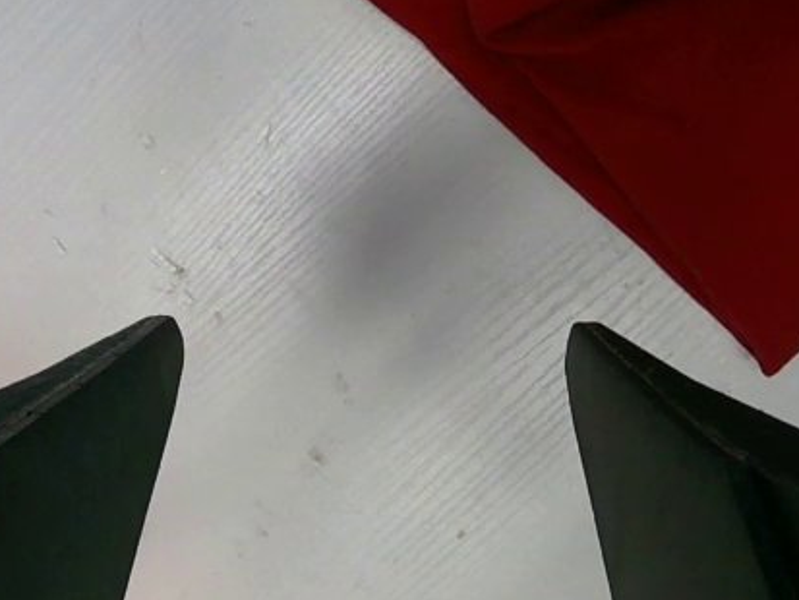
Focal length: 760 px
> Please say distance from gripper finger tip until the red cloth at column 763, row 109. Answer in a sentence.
I estimate 16.9 cm.
